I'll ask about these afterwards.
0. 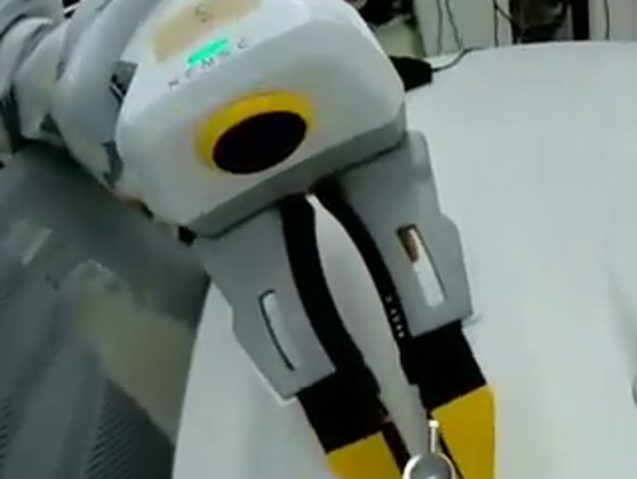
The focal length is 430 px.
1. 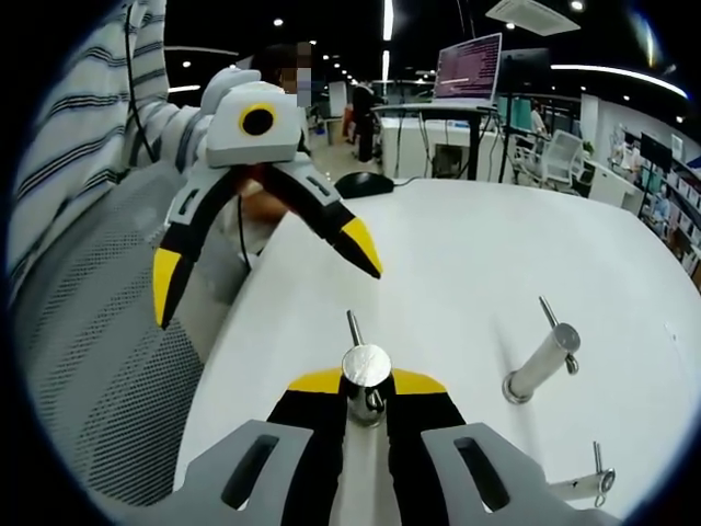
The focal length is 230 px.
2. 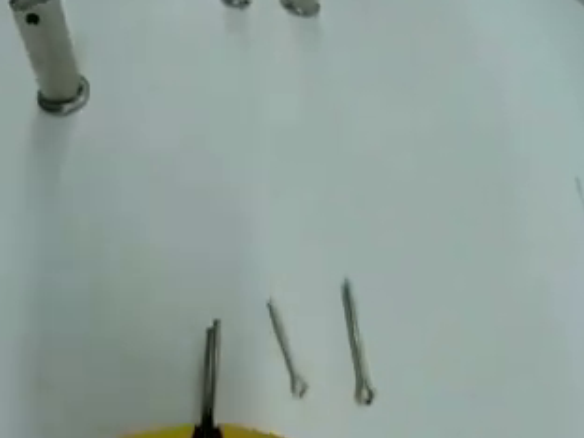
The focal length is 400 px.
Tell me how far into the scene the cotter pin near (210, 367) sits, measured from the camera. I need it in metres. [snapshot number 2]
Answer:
0.139 m
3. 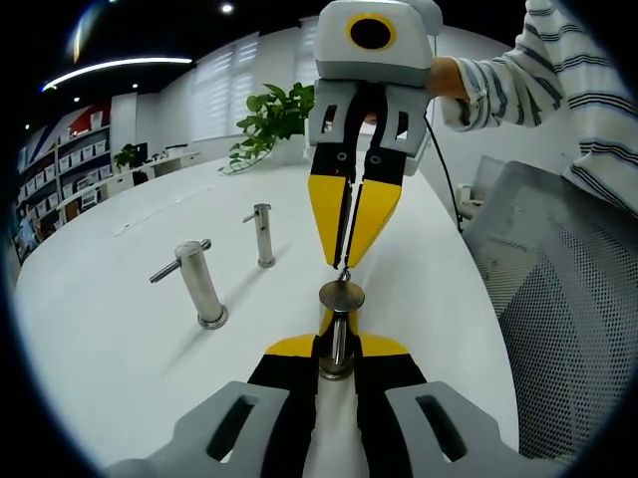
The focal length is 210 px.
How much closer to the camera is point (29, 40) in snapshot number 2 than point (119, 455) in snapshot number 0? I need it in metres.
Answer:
0.095 m
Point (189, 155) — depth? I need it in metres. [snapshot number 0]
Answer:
0.093 m
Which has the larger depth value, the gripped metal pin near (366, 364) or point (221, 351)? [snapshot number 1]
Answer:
Point (221, 351)
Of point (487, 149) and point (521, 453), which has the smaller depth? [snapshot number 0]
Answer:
Point (521, 453)
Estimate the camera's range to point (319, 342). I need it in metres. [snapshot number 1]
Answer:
0.170 m
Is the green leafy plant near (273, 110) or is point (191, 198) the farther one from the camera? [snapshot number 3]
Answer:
The green leafy plant near (273, 110)
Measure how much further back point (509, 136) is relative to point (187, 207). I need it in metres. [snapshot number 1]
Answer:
1.269 m
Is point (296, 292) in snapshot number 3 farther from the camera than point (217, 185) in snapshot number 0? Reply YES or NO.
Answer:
YES
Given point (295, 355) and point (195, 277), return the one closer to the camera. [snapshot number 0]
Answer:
Point (295, 355)
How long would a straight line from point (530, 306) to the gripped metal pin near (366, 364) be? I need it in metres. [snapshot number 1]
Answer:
0.181 m
